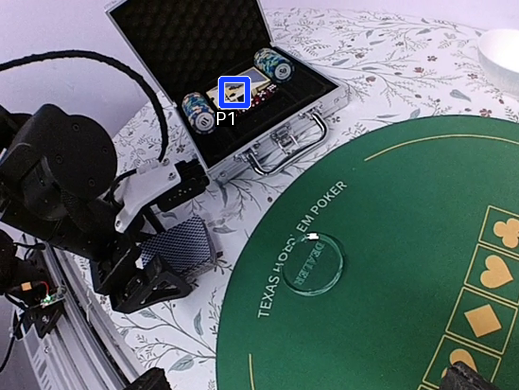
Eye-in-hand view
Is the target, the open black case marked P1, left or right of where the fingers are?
left
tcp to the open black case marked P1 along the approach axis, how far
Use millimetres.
431
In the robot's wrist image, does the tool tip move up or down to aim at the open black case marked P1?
up
